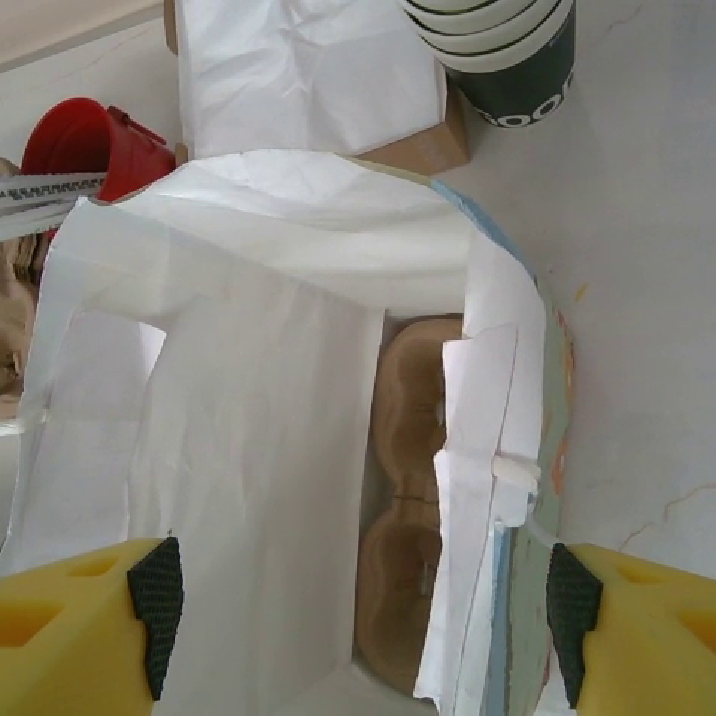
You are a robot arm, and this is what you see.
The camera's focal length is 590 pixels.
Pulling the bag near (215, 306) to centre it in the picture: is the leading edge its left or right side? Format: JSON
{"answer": "right"}
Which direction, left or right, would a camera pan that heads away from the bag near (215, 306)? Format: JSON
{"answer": "right"}
